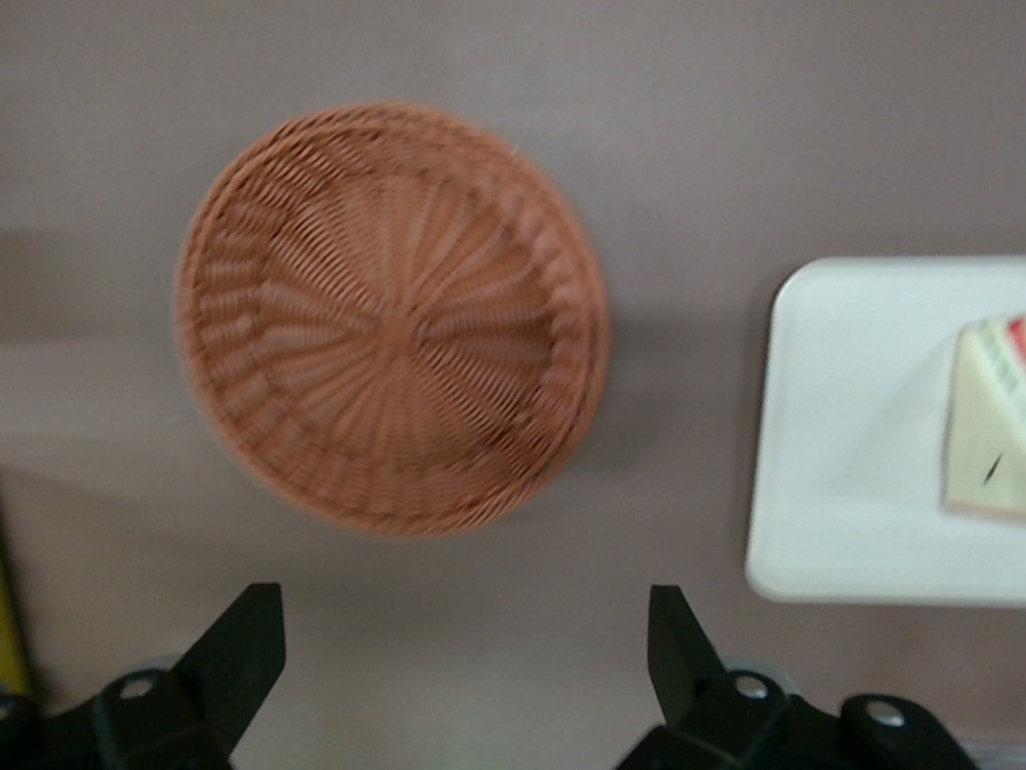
[request] I'm curious how wide the basket is. Report lengths in cm. Just the number.
[reply] 28.8
[request] Distance of the tray from the lens in cm? Just the number.
[reply] 47.2
[request] Please report the distance between the lens and the sandwich. Report lengths in cm. Just the number.
[reply] 45.6
